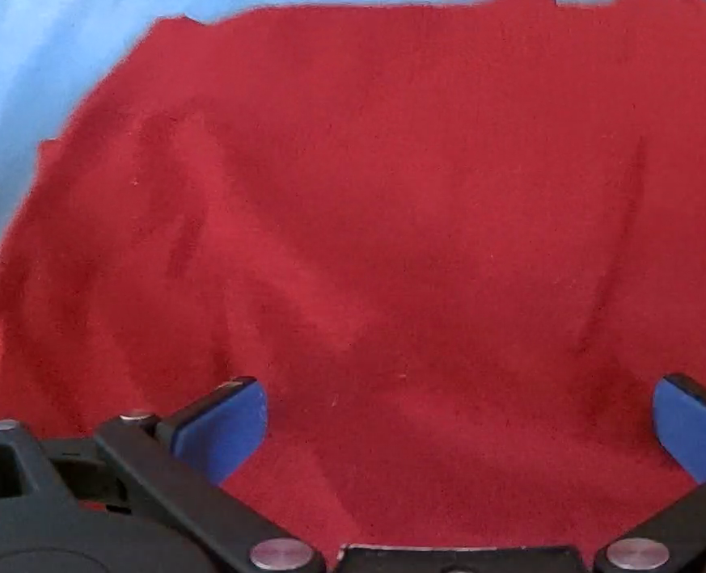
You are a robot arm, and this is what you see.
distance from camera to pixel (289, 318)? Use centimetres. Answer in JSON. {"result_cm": 16.1}
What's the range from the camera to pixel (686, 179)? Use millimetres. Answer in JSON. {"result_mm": 162}
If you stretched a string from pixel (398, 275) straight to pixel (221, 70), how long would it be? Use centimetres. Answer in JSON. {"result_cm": 10.7}
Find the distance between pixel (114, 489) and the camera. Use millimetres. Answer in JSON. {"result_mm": 94}
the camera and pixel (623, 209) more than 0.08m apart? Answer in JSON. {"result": true}
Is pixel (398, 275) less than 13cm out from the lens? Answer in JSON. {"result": false}
